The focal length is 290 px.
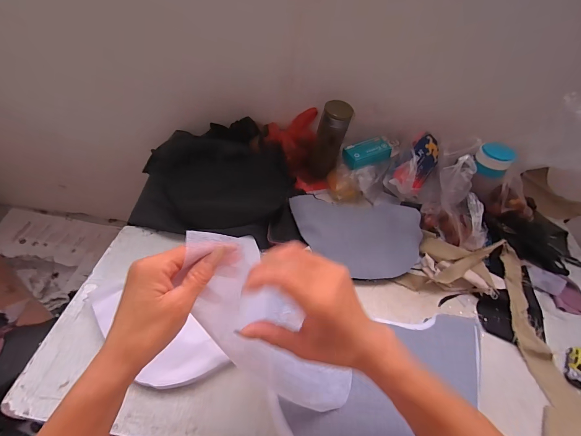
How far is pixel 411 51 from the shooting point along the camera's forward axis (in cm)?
66.6

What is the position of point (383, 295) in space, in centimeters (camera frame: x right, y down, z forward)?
(17.5, 14.5, 54.4)

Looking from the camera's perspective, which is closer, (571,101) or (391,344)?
(391,344)

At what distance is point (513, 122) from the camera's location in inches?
23.35

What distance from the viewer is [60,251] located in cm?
105.4

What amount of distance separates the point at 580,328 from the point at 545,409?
195 millimetres

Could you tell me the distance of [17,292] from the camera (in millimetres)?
888

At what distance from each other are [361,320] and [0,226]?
141.2cm

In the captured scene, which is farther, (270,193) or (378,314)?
(270,193)

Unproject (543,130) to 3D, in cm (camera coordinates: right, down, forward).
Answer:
(48.2, -16.6, 55.3)

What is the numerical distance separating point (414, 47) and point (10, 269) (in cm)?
137.8

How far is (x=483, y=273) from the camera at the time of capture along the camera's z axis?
56.0 cm

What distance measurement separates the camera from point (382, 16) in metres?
0.657

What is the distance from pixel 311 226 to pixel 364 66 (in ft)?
1.355

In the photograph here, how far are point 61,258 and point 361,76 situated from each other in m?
1.165

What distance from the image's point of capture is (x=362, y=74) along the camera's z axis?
69.9 cm

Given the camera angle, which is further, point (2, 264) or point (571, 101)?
point (2, 264)

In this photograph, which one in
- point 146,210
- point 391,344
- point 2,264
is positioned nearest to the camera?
point 391,344

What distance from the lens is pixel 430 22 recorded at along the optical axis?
63.9cm

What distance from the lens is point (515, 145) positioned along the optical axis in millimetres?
601

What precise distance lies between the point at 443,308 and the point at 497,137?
38.6cm

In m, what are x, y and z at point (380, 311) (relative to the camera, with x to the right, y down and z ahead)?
(0.164, 0.171, 0.528)

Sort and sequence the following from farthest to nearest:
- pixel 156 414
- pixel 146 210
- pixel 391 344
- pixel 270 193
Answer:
pixel 270 193
pixel 146 210
pixel 156 414
pixel 391 344
